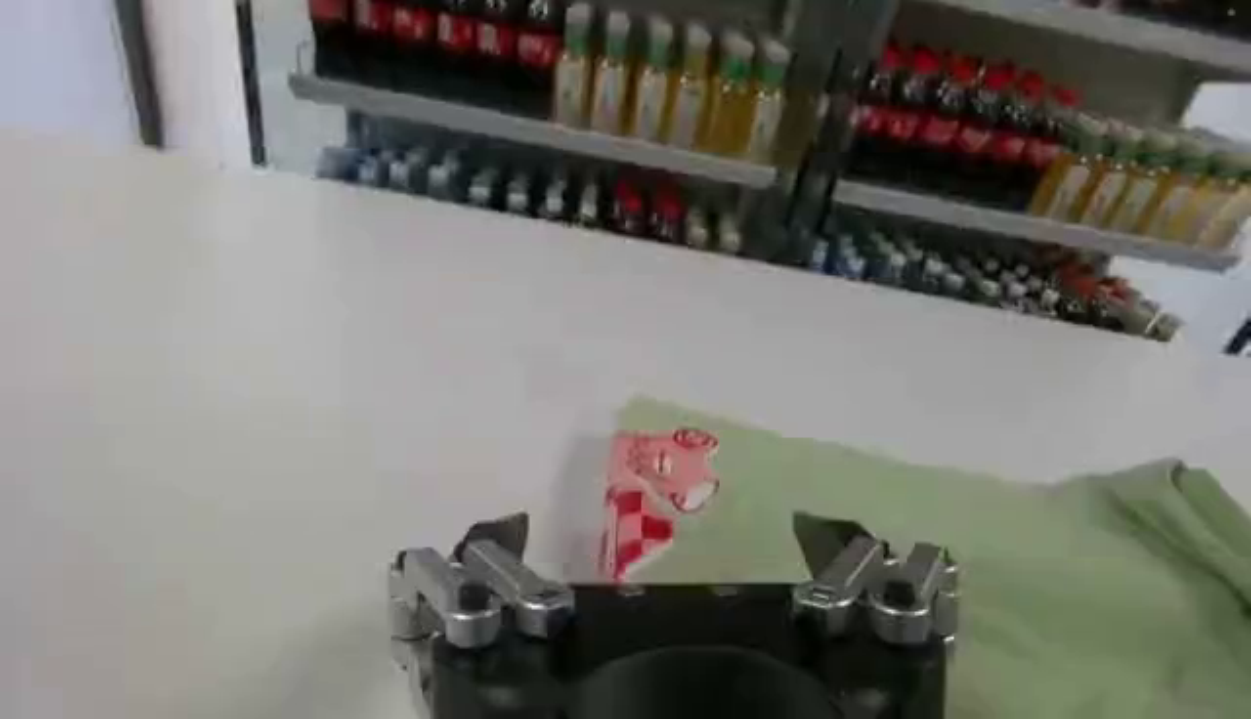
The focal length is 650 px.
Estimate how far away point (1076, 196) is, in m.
1.252
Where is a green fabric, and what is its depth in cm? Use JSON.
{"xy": [1019, 565], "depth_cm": 29.2}
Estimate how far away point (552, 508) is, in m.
0.269
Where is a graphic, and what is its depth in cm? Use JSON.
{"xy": [649, 503], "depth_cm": 28.2}
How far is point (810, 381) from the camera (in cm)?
40.4
